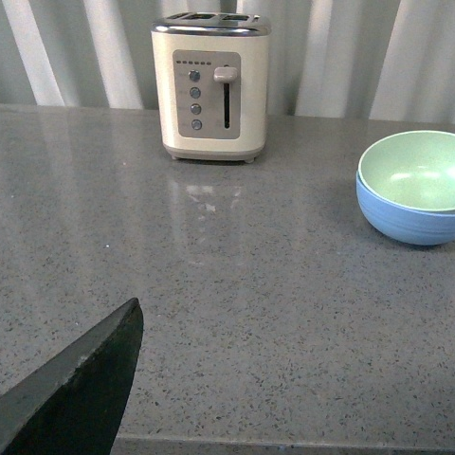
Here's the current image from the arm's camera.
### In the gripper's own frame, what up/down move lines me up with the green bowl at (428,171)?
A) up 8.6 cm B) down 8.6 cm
B

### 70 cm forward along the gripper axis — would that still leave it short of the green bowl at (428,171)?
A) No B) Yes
A

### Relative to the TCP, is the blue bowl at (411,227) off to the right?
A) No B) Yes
B

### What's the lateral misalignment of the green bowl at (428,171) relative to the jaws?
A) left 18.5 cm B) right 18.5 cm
B

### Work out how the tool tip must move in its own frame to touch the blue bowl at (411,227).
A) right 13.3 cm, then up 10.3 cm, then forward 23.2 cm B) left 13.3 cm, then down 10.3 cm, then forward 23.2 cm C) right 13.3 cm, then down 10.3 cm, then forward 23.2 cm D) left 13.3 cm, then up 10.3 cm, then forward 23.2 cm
C

